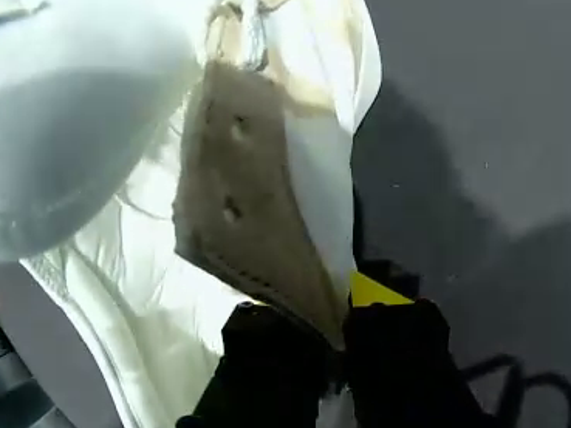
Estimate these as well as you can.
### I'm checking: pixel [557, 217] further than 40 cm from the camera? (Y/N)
N.

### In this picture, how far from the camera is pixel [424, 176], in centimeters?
20 cm.

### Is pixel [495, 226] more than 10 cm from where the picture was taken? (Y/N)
Y.

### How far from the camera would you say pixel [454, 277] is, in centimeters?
20 cm.

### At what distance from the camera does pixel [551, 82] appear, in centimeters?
18 cm.

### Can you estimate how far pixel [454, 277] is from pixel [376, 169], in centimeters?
9 cm.

